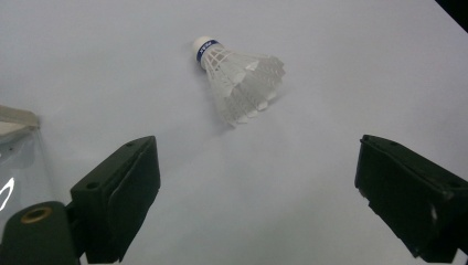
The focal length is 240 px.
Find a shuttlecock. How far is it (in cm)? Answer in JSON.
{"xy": [240, 80], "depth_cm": 16.0}
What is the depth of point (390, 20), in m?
0.31
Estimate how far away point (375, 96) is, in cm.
25.7
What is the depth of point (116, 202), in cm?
6.5
